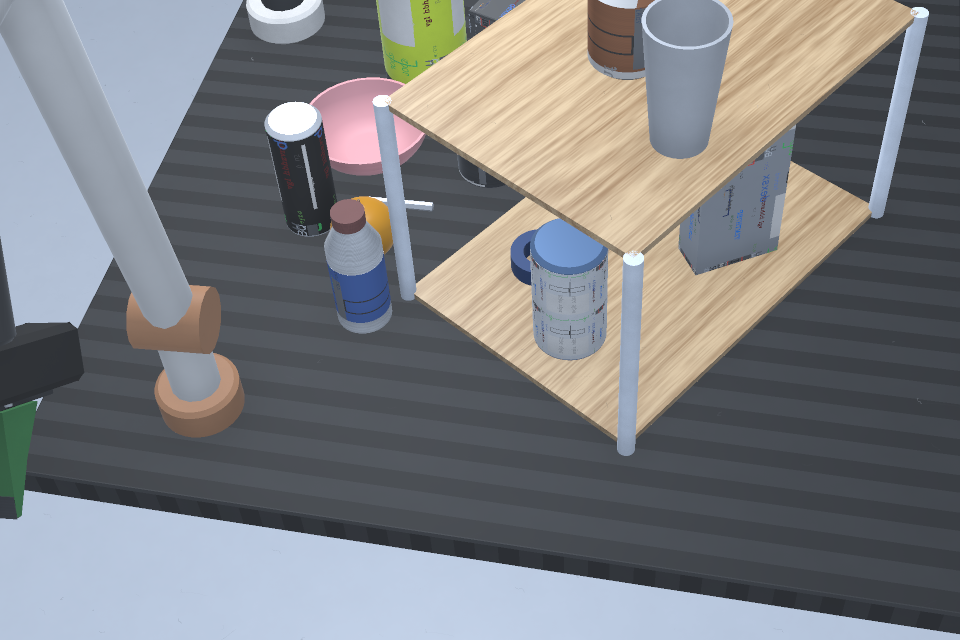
Operator: What is the true 3D distance from the can at pixel 301,167 to the cup at pixel 684,71? Answer in cm. Reply in plain English.
Robot: In the real scene, the can at pixel 301,167 and the cup at pixel 684,71 are separated by 44 centimetres, point to point.
Operator: the depth at the surface at 203,424? Answer in cm. Reply in plain English.
Robot: The surface at 203,424 has a depth from the camera of 123 centimetres.
Operator: Tell me the distance from the camera to the can at pixel 301,167. Answer in cm. Reply in plain English.
Robot: The distance from the camera to the can at pixel 301,167 comes out to 133 centimetres.
